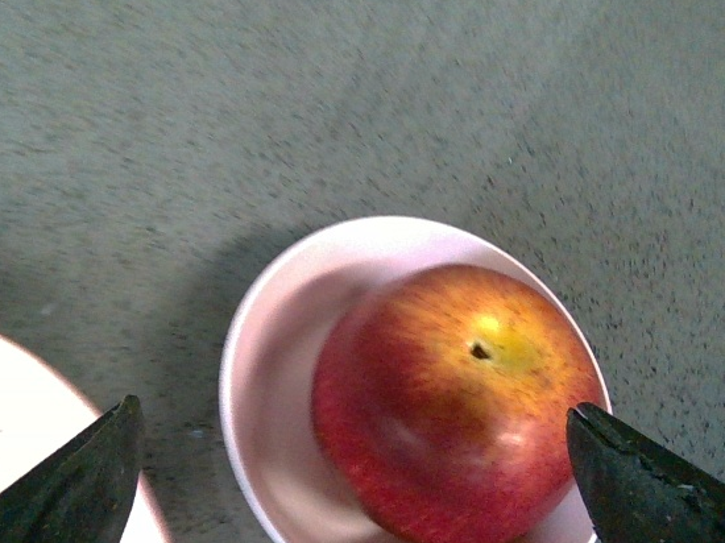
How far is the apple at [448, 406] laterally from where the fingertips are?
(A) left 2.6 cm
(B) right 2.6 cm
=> (B)
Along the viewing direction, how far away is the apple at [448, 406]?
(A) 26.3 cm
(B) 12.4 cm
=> (B)
